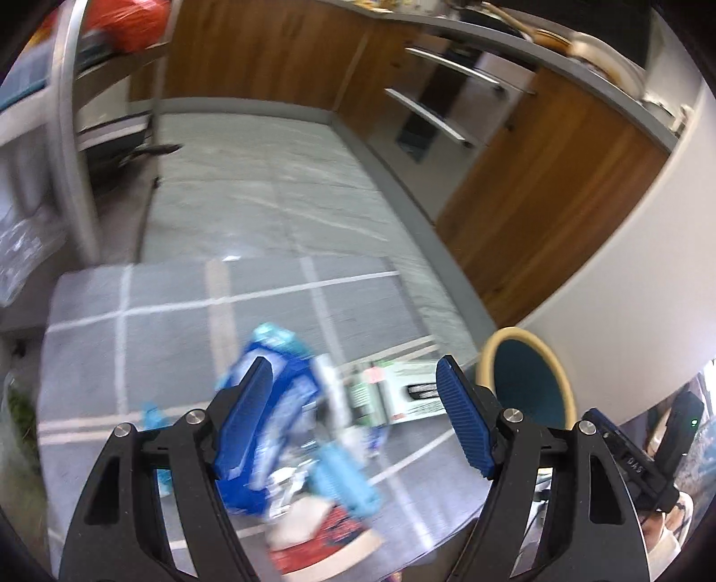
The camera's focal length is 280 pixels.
Depth of the spot at pixel (487,86) from the viewer?

The distance from the camera to the spot at pixel (487,86) is 56.0 centimeters.

quick q: the table seen at (134,314) under 10 centimeters from the cam? (Y/N)

N

I want to know how far the spot at pixel (589,304) is from the table seen at (134,314).

The table seen at (134,314) lies at a distance from the spot at pixel (589,304) of about 68.5 centimeters.

Tell me the distance from the viewpoint to the spot at pixel (524,213).

The spot at pixel (524,213) lies at roughly 56.6 centimeters from the camera.

